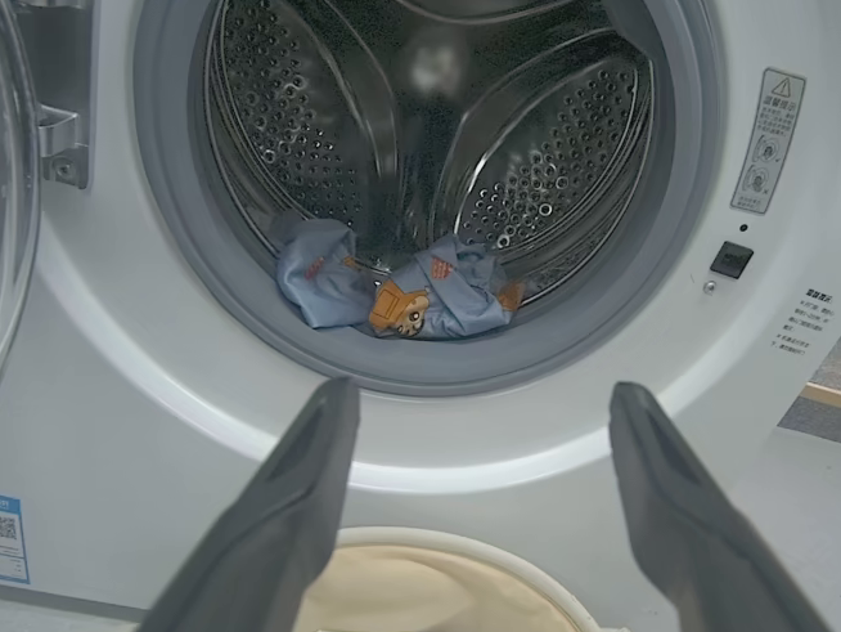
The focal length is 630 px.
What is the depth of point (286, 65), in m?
0.633
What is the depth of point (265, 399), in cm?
44.2
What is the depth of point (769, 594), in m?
0.064
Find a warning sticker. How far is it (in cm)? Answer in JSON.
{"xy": [772, 140], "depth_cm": 36.7}
